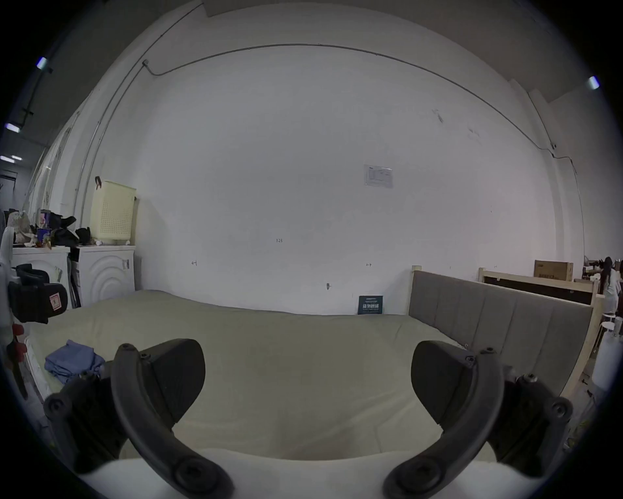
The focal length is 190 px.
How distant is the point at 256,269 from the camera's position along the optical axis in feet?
3.94

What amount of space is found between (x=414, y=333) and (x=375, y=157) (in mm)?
1190

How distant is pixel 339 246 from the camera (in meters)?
1.22

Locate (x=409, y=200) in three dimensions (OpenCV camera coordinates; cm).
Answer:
(72.5, -36.1, 122.9)

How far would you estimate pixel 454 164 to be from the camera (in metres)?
1.24

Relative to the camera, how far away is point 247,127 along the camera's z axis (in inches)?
47.60

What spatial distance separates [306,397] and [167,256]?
142.6 cm

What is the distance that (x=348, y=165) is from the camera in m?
1.22

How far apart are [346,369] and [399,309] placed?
2.758 feet

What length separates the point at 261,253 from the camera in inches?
47.45

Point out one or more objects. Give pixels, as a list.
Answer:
- crumpled blue shirt (69, 362)

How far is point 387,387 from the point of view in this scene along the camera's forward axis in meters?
0.43

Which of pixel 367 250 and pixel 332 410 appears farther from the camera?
pixel 367 250

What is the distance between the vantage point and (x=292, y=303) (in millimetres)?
1202

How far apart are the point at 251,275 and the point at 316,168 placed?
2.812 feet

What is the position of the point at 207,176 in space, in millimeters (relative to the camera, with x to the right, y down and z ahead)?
(-786, -554, 1203)

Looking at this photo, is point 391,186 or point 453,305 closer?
point 453,305

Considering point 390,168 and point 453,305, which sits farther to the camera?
point 390,168
